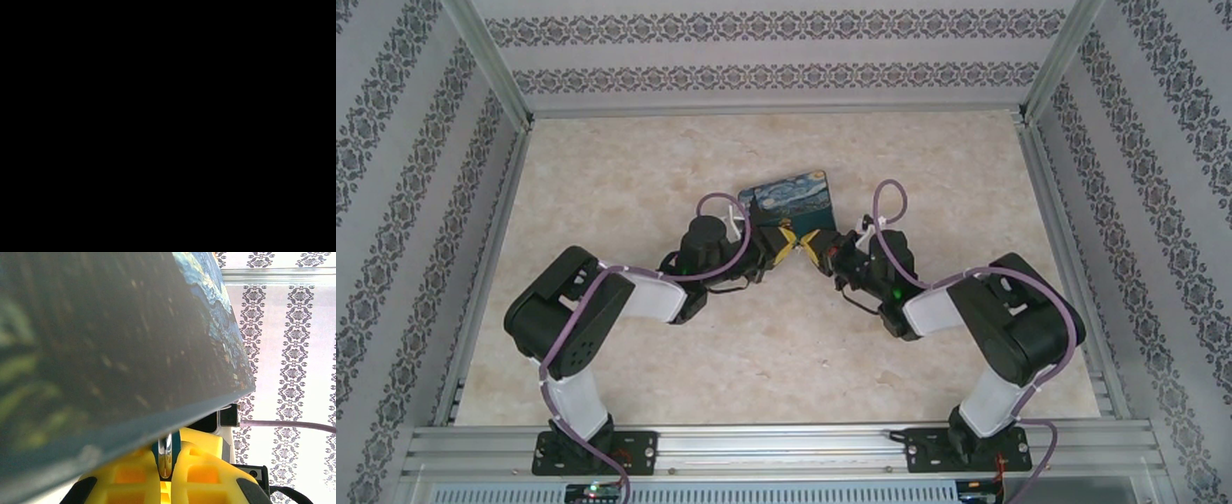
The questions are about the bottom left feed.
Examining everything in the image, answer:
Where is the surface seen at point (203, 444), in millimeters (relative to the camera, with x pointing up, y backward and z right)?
(-36, -116, 22)

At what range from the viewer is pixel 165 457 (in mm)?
77

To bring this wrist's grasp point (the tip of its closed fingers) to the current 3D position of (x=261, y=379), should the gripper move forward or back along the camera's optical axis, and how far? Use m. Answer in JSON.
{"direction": "forward", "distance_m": 0.541}

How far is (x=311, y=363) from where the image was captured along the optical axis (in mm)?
606

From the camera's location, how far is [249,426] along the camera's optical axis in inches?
24.81

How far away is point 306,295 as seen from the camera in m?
0.623

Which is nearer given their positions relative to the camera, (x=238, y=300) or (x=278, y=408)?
(x=278, y=408)

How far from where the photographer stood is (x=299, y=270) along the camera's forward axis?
1.997ft

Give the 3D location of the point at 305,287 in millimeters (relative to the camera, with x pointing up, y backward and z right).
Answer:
(281, -625, 433)

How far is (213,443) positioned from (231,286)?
2.257ft

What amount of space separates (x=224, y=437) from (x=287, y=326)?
58.2 centimetres

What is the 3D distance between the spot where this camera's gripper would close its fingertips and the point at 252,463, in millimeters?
628

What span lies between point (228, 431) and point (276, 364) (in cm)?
52.0

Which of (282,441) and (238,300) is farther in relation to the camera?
(238,300)

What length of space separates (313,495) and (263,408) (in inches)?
10.68

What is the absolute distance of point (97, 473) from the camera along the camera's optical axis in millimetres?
65

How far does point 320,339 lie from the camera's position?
1.985 feet

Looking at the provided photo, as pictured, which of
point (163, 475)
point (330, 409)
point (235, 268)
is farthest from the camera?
point (235, 268)

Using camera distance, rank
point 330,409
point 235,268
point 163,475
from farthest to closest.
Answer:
point 235,268 → point 330,409 → point 163,475

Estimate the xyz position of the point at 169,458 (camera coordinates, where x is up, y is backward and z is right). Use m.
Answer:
(-0.029, -0.076, 0.002)

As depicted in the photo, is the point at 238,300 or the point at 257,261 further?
the point at 238,300

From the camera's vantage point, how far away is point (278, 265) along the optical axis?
61.2 centimetres

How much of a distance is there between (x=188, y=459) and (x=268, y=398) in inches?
24.85

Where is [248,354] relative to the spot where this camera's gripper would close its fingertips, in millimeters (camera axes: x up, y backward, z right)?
(114, -557, 265)

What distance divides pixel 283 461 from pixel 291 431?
9.0 centimetres

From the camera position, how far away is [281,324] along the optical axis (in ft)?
2.083

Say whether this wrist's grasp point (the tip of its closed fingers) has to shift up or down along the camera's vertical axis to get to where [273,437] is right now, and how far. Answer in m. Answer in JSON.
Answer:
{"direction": "down", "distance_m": 0.139}
